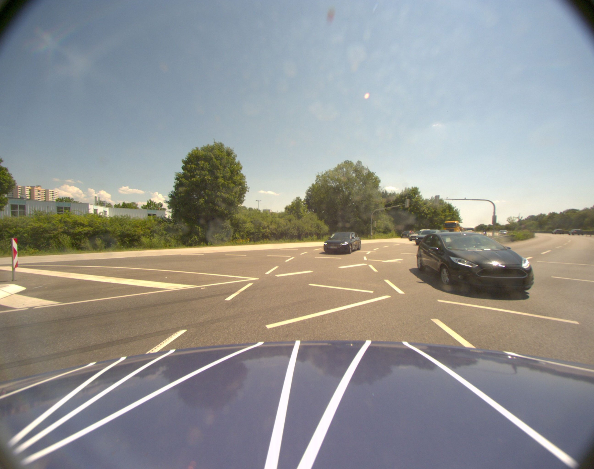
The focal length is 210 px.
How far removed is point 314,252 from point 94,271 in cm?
1230

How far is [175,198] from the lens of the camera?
87.7 feet

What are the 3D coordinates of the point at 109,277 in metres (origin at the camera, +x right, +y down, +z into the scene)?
(-7.30, 1.56, 8.07)

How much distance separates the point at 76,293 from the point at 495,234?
38023 mm

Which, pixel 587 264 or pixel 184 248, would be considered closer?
pixel 587 264

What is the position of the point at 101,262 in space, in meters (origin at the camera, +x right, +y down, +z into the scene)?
(-10.96, 1.43, 11.62)

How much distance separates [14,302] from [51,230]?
69.5 feet

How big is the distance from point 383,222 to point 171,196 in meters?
39.7

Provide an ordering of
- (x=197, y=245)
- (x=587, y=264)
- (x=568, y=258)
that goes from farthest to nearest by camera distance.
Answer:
(x=197, y=245), (x=568, y=258), (x=587, y=264)

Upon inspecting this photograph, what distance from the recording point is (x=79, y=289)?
656cm

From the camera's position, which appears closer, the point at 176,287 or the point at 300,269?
the point at 176,287

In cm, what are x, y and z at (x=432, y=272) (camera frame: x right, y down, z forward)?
(419, 111, 652)

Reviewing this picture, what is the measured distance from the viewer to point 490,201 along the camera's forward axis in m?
26.1

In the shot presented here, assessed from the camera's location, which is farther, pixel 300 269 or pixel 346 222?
pixel 346 222

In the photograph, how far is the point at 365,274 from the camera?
318 inches

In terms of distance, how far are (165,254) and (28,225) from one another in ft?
46.9

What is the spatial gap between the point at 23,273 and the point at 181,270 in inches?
258

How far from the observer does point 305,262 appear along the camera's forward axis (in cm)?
1115

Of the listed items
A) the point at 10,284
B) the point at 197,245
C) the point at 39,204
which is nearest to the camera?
the point at 10,284

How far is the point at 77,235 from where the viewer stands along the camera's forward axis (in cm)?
1970

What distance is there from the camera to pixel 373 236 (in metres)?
39.3

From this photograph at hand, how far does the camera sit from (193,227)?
24209 millimetres

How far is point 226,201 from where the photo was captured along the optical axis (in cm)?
2564
